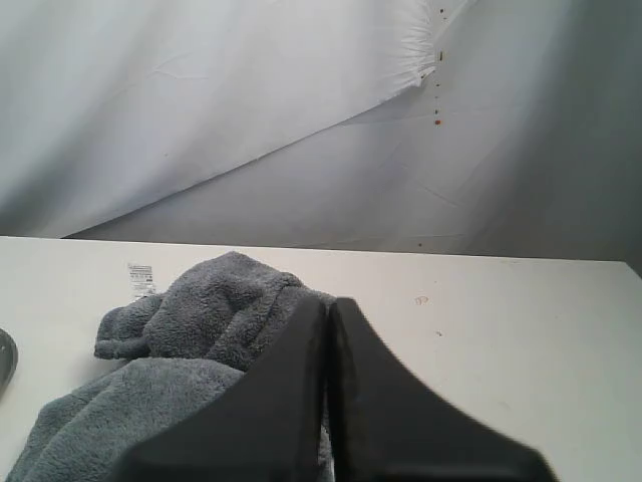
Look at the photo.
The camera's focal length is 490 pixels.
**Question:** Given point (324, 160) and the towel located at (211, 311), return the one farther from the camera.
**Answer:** point (324, 160)

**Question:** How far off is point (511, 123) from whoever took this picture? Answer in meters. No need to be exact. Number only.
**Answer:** 0.87

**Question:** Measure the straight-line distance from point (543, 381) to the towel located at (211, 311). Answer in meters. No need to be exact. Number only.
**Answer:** 0.30

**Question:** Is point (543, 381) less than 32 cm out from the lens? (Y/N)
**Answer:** N

